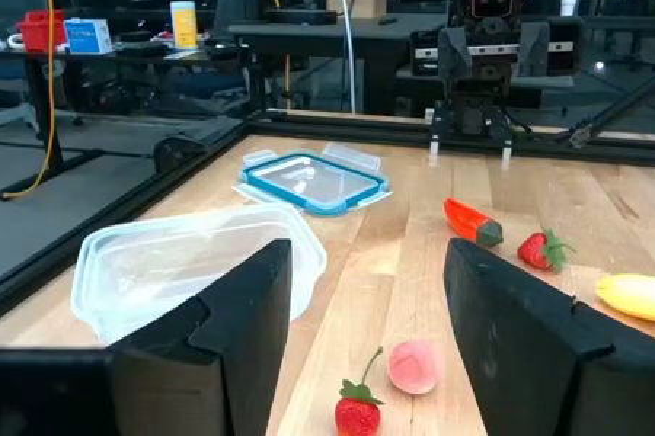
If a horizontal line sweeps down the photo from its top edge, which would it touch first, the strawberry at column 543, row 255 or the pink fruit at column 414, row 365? the strawberry
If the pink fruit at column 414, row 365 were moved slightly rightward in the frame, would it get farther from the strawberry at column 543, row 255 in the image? no
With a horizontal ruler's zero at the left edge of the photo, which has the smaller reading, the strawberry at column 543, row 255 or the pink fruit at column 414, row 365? the pink fruit
